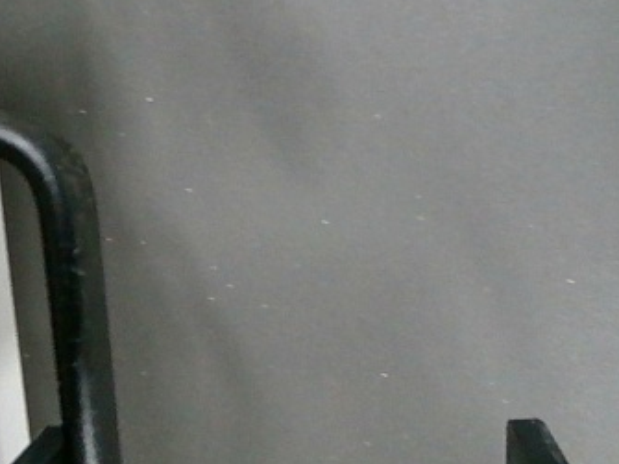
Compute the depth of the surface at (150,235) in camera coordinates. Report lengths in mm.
about 290 mm

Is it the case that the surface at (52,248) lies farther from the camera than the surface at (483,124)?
nope

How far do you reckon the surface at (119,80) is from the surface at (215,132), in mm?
about 42 mm

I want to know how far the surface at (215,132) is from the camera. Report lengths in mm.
about 280 mm

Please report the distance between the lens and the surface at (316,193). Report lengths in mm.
about 282 mm

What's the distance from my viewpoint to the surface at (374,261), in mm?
about 286 mm

